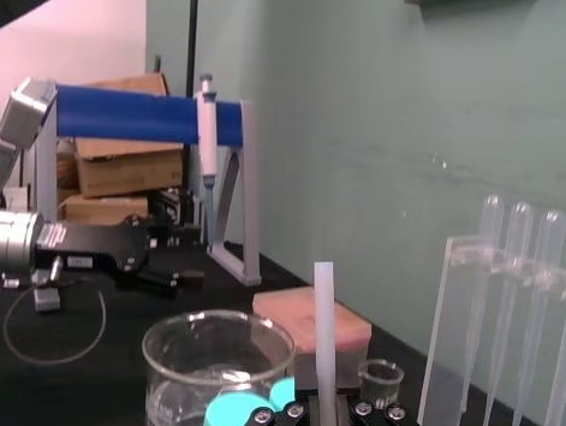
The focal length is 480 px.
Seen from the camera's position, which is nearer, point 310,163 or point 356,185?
point 356,185

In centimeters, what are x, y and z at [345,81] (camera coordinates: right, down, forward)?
(14.7, -30.9, 109.7)

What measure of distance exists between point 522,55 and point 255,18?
3.173 ft

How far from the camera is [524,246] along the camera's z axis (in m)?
0.29

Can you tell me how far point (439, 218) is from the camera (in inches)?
34.25

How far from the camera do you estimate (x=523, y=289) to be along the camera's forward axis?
0.66 metres

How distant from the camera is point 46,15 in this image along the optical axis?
2433 millimetres

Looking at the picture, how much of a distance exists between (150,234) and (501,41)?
2.044 feet

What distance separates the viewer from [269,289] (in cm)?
71.3

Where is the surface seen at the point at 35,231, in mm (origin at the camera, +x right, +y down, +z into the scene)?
(-216, 16, 417)

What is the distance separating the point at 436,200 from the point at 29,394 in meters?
0.70

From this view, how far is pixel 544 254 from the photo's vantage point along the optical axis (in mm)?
275

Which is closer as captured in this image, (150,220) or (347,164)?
(150,220)

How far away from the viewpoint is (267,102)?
1.44 m

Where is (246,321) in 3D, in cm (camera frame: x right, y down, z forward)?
(-2.6, 7.7, 34.1)

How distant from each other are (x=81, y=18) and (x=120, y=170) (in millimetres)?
1152

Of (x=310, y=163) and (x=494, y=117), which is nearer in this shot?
(x=494, y=117)

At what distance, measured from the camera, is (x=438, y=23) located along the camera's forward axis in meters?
0.85

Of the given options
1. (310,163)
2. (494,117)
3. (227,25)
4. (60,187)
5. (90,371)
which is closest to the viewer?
(90,371)

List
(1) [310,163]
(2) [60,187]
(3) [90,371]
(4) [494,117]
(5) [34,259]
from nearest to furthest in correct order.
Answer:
(5) [34,259] < (3) [90,371] < (4) [494,117] < (1) [310,163] < (2) [60,187]

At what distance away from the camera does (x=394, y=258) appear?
3.210ft

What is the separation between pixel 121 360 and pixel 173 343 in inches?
7.86

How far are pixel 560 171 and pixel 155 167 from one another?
5.215 ft
